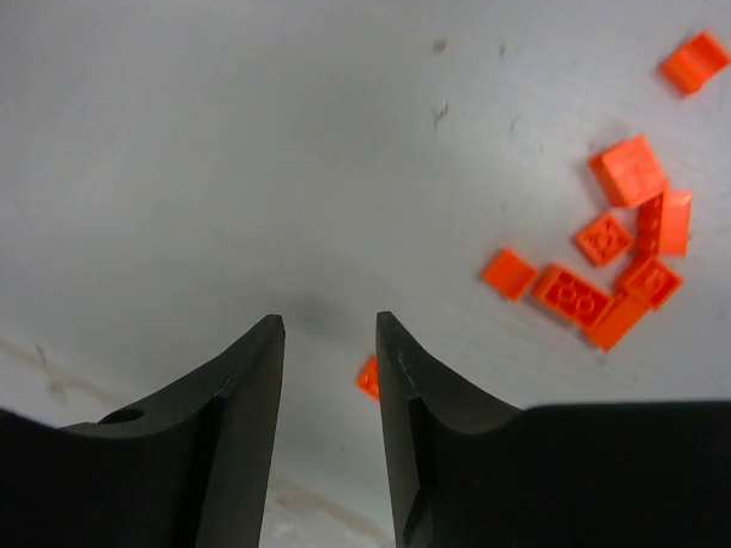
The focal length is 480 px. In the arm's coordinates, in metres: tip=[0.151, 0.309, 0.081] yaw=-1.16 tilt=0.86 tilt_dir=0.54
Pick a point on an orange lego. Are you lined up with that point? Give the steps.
Orange lego: pixel (697, 61)
Going straight down, the gripper lands at: (354, 302)
Offset right in the picture ≈ 0.131 m
Offset up in the picture ≈ 0.090 m
Picture right, in the arm's axes = (cos(yaw), sin(yaw)) = (cos(-1.16), sin(-1.16)) = (0.399, -0.917)
Picture up, in the arm's axes = (-sin(yaw), cos(yaw)) = (0.917, 0.399)
Move = offset right × picture right + offset up × picture up = 0.131 × (0.399, -0.917) + 0.090 × (0.917, 0.399) = (0.135, -0.084) m
New position = tip + move = (0.151, 0.309) + (0.135, -0.084) = (0.286, 0.225) m
Distance to move = √(0.135² + (-0.084)²) = 0.159 m
Lined up (within 0.02 m)? 0.159 ≥ 0.02, so no
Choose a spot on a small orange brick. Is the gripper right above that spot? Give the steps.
Small orange brick: pixel (508, 275)
Going straight down, the gripper lands at: (354, 302)
Offset right in the picture ≈ 0.063 m
Offset up in the picture ≈ 0.011 m
Picture right, in the arm's axes = (cos(yaw), sin(yaw)) = (cos(-1.16), sin(-1.16)) = (0.399, -0.917)
Picture up, in the arm's axes = (-sin(yaw), cos(yaw)) = (0.917, 0.399)
Move = offset right × picture right + offset up × picture up = 0.063 × (0.399, -0.917) + 0.011 × (0.917, 0.399) = (0.035, -0.053) m
New position = tip + move = (0.151, 0.309) + (0.035, -0.053) = (0.186, 0.256) m
Distance to move = √(0.035² + (-0.053)²) = 0.064 m
Lined up (within 0.02 m)? 0.064 ≥ 0.02, so no
